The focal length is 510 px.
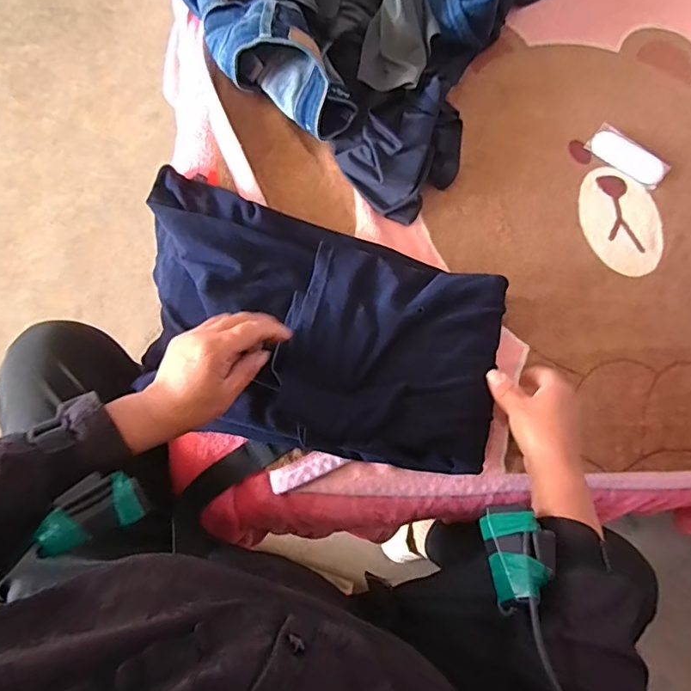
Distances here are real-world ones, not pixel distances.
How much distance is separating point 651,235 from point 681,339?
0.134m

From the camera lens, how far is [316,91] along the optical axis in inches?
22.08

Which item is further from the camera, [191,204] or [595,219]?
[595,219]

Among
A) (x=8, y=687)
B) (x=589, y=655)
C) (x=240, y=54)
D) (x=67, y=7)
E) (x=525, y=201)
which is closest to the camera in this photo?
(x=8, y=687)

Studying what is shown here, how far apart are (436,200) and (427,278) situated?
0.404 ft

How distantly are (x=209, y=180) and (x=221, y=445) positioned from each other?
30.4 cm

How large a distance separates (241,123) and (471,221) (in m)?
0.294

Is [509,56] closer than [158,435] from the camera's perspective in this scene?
No

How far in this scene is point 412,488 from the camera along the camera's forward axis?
1.779ft

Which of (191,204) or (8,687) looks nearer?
(8,687)

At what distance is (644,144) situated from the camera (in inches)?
25.22

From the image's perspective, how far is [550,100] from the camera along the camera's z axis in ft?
2.128

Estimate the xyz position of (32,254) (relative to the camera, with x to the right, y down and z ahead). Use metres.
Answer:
(-0.598, -0.173, 0.967)

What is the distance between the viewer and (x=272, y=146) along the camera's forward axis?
1.958 feet

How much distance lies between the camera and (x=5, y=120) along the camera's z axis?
1.020 metres

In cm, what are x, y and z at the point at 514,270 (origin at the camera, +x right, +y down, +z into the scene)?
(19.4, -8.7, 58.3)

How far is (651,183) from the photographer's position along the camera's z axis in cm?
62.6

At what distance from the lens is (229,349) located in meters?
0.401

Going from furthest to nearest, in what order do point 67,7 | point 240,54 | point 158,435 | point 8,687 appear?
point 67,7 → point 240,54 → point 158,435 → point 8,687

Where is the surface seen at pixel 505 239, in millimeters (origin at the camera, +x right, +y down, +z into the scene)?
(188, -124, 594)

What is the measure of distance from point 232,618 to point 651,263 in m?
0.589

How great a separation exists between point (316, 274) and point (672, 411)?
41.1 cm

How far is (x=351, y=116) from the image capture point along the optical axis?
23.90 inches
